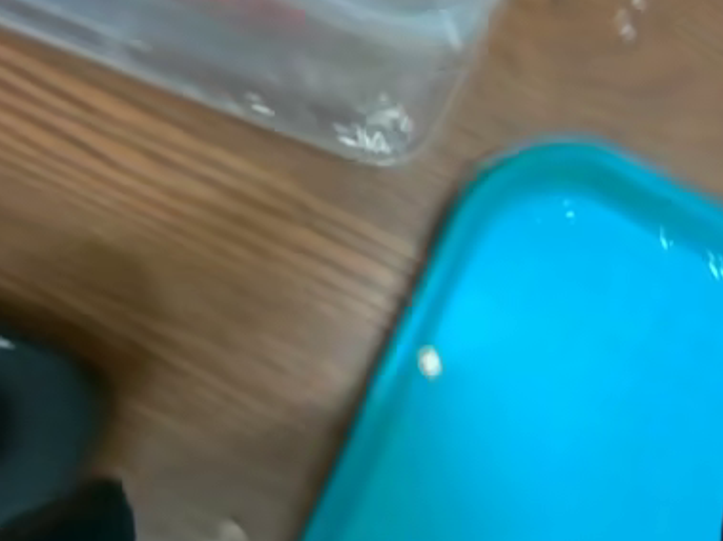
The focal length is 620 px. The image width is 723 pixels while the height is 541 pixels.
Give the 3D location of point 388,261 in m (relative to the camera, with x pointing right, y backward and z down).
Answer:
(0.010, -0.233, -0.003)

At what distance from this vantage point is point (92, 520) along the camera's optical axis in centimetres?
8.8

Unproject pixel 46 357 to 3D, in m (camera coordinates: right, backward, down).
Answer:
(-0.100, -0.208, 0.028)

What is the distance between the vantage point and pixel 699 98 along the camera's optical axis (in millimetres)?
247

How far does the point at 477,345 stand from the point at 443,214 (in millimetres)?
52

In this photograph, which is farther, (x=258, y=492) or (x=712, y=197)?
(x=712, y=197)

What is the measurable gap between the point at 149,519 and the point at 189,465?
2.2 centimetres

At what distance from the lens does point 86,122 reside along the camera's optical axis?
0.762ft

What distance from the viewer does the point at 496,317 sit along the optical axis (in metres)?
0.23

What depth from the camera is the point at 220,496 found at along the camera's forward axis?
222 millimetres

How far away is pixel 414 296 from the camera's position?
23.2cm

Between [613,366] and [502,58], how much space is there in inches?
5.09

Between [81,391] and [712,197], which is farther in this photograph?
[712,197]

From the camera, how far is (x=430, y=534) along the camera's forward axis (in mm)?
220

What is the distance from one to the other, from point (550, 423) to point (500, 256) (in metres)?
0.07

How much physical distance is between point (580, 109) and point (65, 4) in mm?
190

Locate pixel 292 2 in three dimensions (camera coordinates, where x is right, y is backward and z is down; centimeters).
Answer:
(-1.4, -13.9, -5.8)

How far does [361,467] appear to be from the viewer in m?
0.22

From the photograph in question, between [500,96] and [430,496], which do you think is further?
[500,96]

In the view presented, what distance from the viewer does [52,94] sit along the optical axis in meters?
0.23
